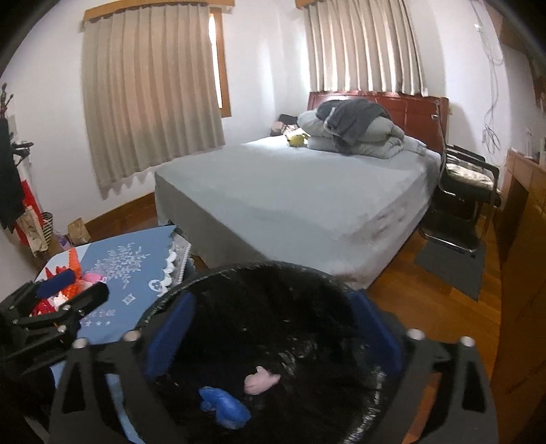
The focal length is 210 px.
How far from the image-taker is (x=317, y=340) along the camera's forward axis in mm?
322

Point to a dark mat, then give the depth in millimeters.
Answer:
(450,263), 920 millimeters

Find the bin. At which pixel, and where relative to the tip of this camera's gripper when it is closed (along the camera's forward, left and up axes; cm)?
(273, 270), offset (20.3, 0.2, -2.4)

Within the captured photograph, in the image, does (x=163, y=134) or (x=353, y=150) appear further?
(x=163, y=134)

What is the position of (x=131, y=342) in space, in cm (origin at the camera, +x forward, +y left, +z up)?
(7.3, 6.9, -5.3)

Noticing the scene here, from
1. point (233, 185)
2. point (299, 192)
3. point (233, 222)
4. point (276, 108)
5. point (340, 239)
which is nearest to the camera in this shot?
point (340, 239)

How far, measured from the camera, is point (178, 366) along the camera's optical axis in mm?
271

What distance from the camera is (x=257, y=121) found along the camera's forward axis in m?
2.626

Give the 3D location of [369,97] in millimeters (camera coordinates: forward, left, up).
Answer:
(1796, -1054, 1501)

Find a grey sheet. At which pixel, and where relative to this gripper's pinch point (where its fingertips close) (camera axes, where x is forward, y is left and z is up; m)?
(300,191), offset (0.615, -0.095, 0.183)

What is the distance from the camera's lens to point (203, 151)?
2198mm

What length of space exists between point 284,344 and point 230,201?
54.6 cm

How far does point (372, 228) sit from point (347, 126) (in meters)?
0.838

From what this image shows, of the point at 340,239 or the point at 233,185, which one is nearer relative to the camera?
the point at 340,239

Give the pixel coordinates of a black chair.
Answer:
(464, 191)

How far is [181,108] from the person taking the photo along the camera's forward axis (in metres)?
1.819

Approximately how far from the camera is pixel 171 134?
6.153 ft

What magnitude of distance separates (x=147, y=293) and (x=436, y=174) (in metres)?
1.930

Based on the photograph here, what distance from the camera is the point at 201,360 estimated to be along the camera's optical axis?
0.305 m

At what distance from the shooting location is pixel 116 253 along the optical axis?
43.7cm

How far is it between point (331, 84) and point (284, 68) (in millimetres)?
976
